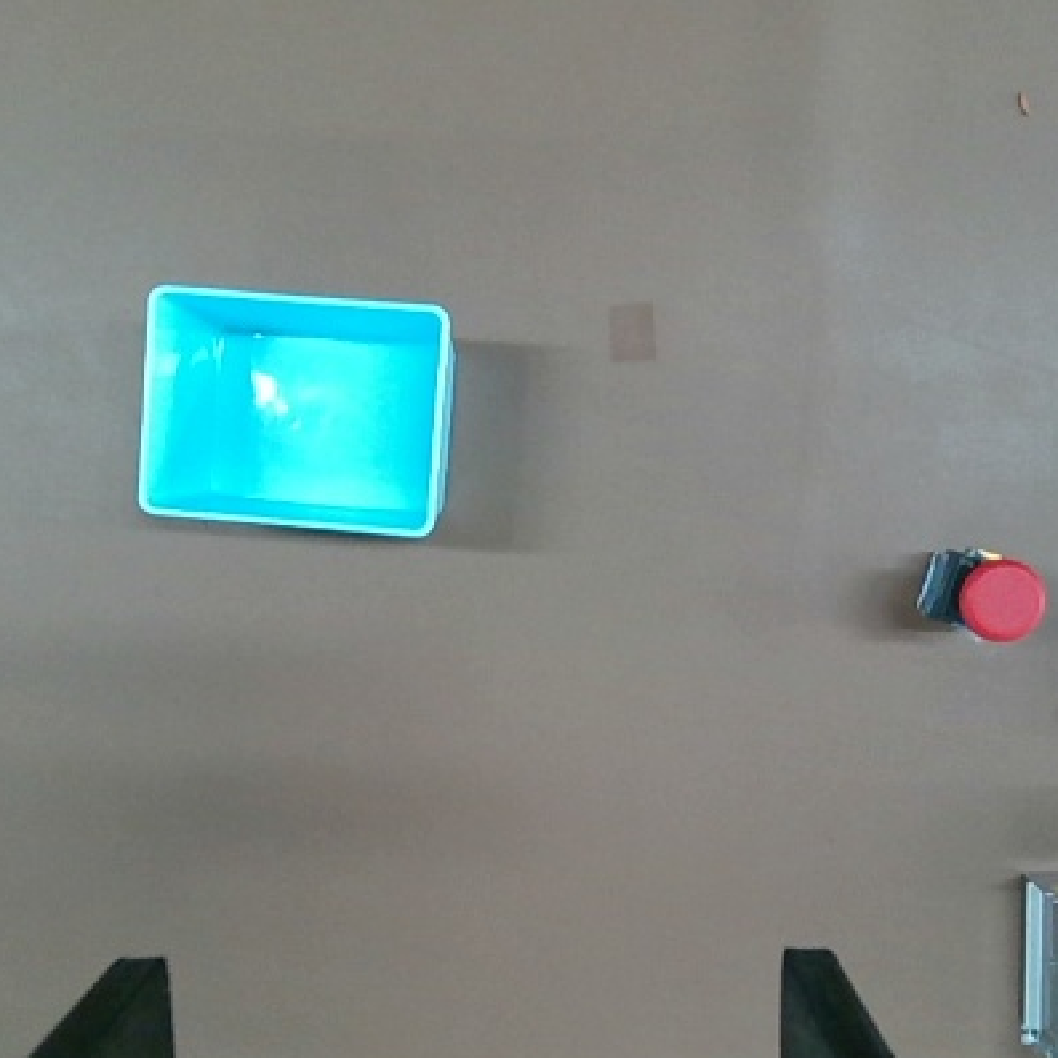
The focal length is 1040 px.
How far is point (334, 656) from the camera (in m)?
0.566
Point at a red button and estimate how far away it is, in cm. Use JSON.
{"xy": [1003, 600], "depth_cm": 47.2}
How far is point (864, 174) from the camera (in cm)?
53.2
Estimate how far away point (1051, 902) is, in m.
0.536
